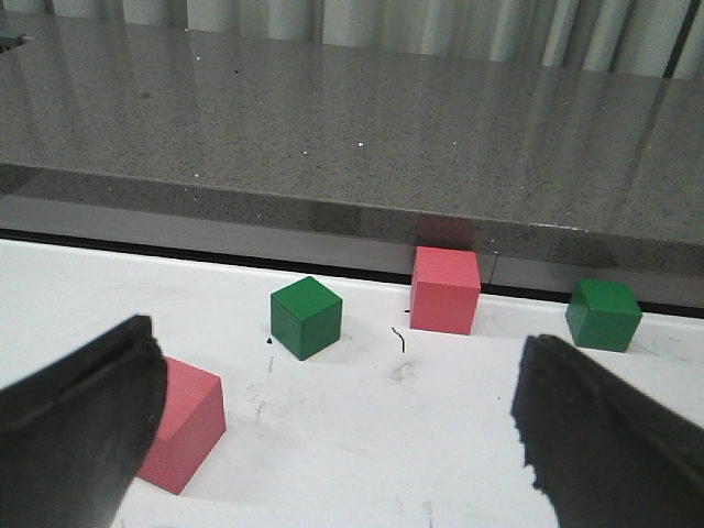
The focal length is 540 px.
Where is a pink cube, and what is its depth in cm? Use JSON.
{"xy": [446, 286], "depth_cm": 50.4}
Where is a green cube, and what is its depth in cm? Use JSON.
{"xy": [306, 310], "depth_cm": 47.7}
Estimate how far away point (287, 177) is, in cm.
58.8
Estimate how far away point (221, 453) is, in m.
0.409
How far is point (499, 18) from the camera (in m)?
1.017
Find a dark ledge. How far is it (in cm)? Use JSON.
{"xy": [563, 173], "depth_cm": 64.1}
